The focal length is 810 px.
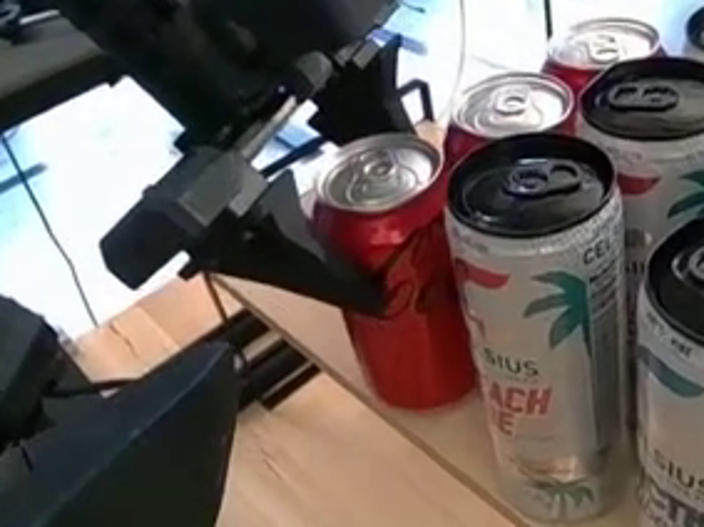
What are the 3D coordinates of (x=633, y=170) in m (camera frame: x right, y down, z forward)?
(0.094, -0.031, 0.260)

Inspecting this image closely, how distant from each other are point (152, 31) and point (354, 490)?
1.134ft

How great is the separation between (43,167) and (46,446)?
2992mm

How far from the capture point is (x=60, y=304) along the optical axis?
2.265 m

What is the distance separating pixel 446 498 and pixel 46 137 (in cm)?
285.3

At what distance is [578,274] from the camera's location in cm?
23.9

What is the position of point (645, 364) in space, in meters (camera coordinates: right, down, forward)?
(0.079, 0.027, 0.210)

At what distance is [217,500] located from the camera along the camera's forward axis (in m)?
0.101

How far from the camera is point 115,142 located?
2899 millimetres

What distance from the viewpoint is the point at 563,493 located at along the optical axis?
308mm

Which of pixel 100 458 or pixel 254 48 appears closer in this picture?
pixel 100 458

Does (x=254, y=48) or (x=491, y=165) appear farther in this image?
(x=254, y=48)

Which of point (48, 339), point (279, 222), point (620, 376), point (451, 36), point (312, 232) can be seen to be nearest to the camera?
point (620, 376)

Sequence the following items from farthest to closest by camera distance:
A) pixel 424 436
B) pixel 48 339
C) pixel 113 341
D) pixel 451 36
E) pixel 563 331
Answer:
1. pixel 451 36
2. pixel 113 341
3. pixel 48 339
4. pixel 424 436
5. pixel 563 331

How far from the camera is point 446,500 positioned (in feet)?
1.700

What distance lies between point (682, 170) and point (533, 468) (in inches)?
4.97

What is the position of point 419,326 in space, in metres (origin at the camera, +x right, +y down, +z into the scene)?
(0.030, 0.027, 0.352)

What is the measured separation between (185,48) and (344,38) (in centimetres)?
5.9

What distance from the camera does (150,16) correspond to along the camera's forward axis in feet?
0.983

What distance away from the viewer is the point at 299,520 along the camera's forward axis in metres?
0.535

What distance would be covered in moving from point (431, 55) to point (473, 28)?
24.2 centimetres

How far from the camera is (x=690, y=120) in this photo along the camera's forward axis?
0.851 feet

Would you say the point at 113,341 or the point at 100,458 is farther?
the point at 113,341
